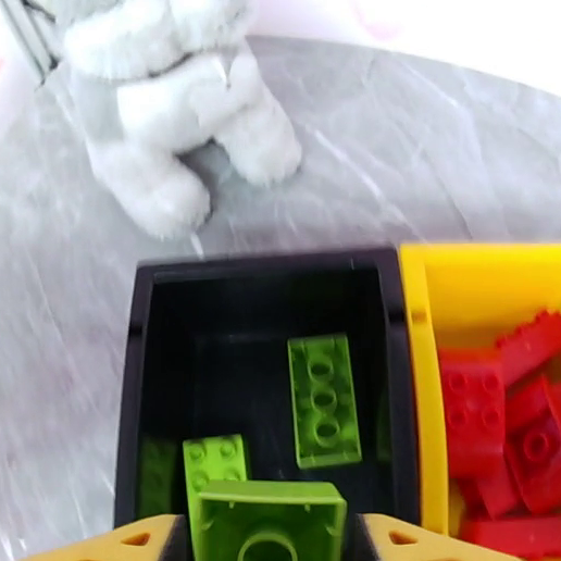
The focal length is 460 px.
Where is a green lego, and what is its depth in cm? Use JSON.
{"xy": [321, 376], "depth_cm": 23.4}
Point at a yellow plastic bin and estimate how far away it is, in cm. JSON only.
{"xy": [469, 294], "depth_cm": 21.1}
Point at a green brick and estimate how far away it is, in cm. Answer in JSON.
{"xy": [273, 535], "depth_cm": 8.8}
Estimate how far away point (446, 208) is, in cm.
29.2
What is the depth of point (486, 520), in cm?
18.2
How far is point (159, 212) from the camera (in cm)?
29.0
